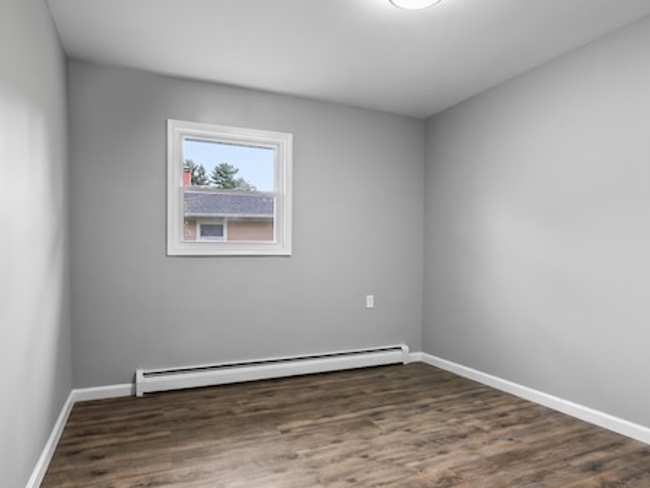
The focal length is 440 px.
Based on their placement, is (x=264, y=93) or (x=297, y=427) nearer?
(x=297, y=427)

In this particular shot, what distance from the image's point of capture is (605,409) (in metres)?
2.71

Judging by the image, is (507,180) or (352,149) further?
(352,149)

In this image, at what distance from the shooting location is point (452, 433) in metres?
2.61

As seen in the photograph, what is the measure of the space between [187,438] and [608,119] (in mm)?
3269

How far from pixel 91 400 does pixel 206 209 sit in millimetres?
1697

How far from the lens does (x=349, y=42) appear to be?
2974 mm

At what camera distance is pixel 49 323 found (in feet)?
7.97

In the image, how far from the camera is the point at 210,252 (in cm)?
364

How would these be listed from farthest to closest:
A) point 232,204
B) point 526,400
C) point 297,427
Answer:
1. point 232,204
2. point 526,400
3. point 297,427

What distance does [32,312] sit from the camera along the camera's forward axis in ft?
6.63

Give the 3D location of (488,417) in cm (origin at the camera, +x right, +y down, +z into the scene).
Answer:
(111, 118, 288)

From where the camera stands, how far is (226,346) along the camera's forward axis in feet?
12.0

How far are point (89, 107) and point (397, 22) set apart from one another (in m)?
2.29

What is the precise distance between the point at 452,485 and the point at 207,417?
5.37 feet

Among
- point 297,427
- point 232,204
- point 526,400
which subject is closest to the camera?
point 297,427

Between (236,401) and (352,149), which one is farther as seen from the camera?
(352,149)

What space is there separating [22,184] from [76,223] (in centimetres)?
147

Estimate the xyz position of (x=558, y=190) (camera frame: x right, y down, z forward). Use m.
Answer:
(1.66, -0.38, 3.10)

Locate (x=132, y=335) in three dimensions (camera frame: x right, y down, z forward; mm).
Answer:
(-1493, 712, 3367)

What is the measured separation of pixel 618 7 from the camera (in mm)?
2519

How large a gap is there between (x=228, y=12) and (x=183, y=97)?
3.72ft

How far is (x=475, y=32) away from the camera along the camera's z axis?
282cm
